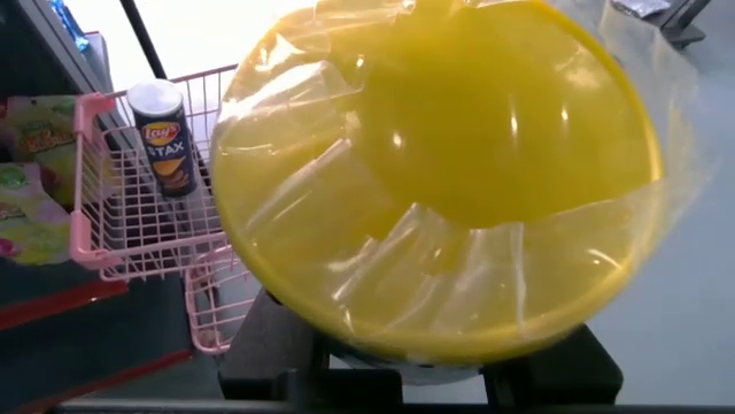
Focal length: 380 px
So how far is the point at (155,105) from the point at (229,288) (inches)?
31.2
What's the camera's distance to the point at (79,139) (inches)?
22.3
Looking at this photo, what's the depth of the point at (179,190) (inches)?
25.6
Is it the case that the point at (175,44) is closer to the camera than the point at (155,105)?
no
